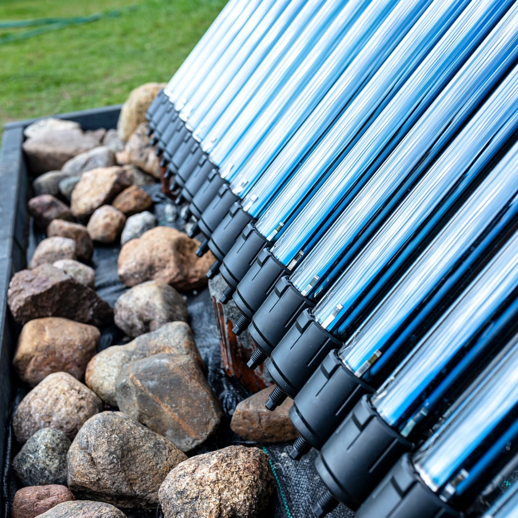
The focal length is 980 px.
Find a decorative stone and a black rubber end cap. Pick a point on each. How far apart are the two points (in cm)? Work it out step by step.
Decorative stone: at (119, 461), depth ~ 118.7 cm
Black rubber end cap: at (360, 454), depth ~ 85.0 cm
Difference in the image plane ~ 27.6 cm
Depth difference = 118.7 - 85.0 = 33.7 cm
Distance = sqrt(difference in the image plane**2 + depth difference**2) = sqrt(27.6**2 + 33.7**2) = 43.6 cm
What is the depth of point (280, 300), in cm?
101.2
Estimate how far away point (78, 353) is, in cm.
148.2
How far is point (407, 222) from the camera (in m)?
0.940
